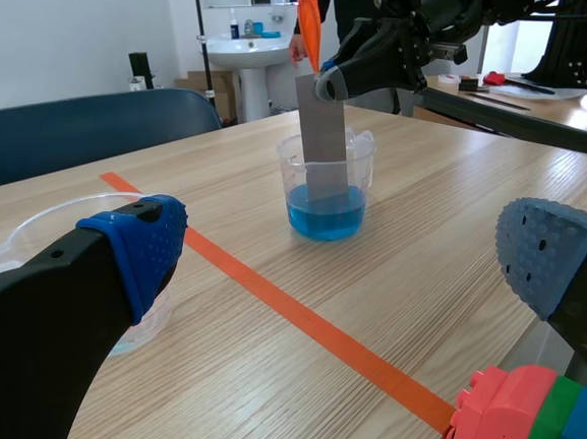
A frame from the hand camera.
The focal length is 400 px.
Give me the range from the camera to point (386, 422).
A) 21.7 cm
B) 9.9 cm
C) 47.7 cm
A) 21.7 cm
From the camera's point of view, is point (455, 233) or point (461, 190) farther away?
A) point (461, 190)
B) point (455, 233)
A) point (461, 190)
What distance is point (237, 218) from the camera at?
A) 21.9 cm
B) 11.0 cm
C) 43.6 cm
C) 43.6 cm
